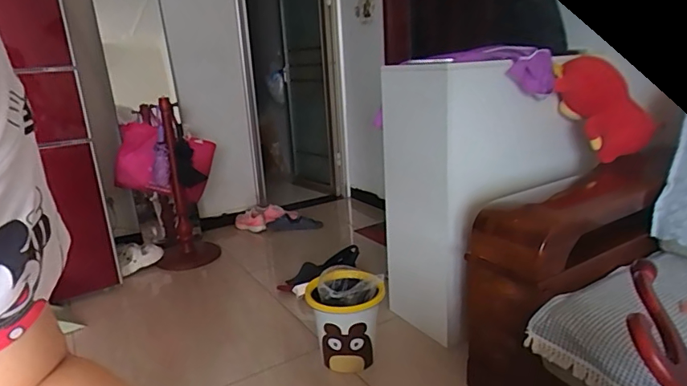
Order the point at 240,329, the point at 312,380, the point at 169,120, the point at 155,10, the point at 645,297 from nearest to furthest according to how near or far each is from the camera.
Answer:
the point at 645,297 → the point at 312,380 → the point at 240,329 → the point at 169,120 → the point at 155,10

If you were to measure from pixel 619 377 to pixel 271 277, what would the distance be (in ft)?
5.158

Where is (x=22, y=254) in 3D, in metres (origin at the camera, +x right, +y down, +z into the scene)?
(-0.152, 0.029, 0.225)

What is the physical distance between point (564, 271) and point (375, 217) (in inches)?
71.48

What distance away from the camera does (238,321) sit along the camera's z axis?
2066 mm

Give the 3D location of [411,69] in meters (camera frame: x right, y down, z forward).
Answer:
(0.211, -0.383, 1.461)

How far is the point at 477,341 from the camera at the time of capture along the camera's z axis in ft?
4.362

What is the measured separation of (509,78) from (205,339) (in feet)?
5.299

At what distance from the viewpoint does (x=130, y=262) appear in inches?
93.22

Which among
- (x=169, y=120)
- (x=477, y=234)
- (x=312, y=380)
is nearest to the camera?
(x=477, y=234)

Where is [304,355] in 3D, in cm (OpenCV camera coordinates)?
(-13.9, 57.3, 166.5)

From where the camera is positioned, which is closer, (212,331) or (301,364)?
(301,364)

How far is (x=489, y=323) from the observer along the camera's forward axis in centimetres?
127.5

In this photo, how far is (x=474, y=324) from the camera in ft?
4.469

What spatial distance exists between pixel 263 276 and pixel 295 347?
0.564 meters

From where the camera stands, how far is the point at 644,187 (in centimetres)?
127.4

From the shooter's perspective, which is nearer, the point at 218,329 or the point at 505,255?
the point at 505,255

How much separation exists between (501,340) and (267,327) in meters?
1.022

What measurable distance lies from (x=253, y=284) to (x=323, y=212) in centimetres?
88.0

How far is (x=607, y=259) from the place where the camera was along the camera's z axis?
1221mm

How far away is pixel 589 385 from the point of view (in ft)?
3.309

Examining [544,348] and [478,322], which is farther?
[478,322]

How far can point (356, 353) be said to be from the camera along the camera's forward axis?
150.7 centimetres
